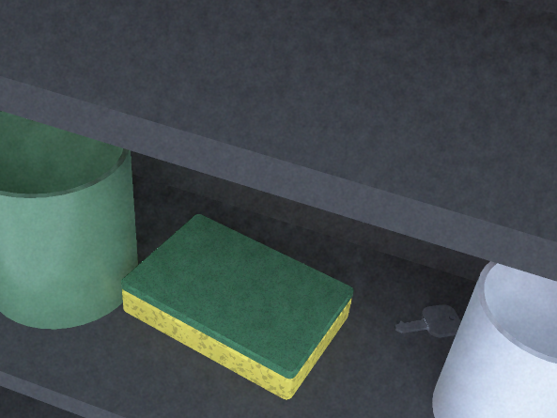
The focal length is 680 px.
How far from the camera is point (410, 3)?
1.021 feet

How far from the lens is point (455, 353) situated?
330 mm

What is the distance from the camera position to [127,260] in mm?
387

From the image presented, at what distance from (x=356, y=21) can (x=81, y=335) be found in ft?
0.732

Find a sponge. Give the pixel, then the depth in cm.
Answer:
(239,303), 37.3 cm

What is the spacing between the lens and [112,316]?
0.392 metres

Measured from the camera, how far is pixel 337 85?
249 millimetres

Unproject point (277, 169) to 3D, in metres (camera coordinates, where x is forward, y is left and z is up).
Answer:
(0.214, 0.000, 0.012)

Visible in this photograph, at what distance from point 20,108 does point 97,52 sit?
34mm

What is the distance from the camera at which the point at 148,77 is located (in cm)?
24.1

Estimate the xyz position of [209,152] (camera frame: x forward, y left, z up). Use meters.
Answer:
(0.220, 0.022, 0.018)

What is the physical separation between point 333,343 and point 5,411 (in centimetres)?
29.9

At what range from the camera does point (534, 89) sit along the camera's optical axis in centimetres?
26.1

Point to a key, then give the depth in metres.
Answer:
(434, 321), 0.403 metres

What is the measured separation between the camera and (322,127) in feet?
0.745

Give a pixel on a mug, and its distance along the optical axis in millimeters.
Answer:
(531,384), 289 millimeters
